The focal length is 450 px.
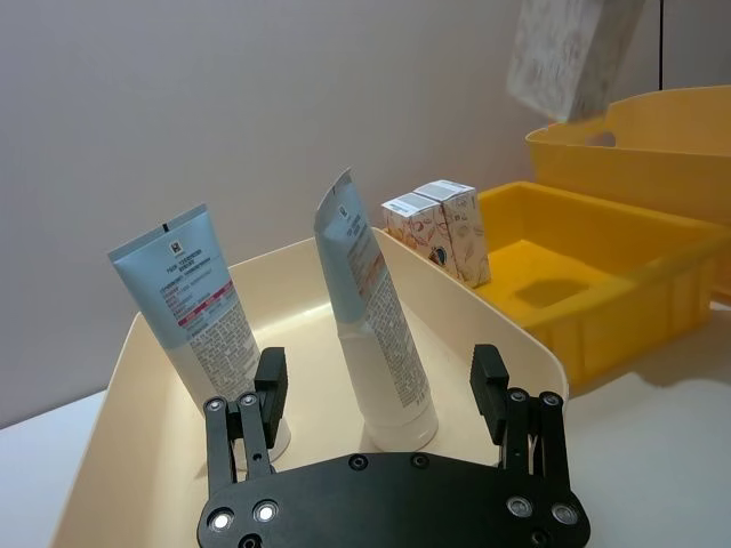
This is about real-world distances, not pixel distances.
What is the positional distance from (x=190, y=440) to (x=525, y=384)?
264mm

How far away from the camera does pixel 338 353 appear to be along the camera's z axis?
417mm

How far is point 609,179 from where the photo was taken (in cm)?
38.8

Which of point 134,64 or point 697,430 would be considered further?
point 134,64

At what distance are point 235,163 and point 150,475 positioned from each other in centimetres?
28.0

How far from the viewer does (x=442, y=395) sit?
0.33 m

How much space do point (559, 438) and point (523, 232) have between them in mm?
404

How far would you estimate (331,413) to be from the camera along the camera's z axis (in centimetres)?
34.6

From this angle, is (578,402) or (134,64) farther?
(134,64)

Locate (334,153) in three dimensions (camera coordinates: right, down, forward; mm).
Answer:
(-31, -126, 462)

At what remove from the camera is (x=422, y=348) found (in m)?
0.38

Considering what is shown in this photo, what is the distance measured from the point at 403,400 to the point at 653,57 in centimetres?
53.7

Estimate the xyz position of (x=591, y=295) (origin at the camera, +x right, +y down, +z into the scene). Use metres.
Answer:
(0.138, 0.012, 0.273)

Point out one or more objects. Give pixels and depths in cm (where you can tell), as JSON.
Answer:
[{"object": "tray", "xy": [641, 309], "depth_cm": 29.1}, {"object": "carton", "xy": [565, 51]}]

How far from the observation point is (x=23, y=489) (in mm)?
364

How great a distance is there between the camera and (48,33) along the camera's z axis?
360mm

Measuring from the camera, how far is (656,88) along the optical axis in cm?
54.9

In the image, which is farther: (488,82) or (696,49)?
(696,49)
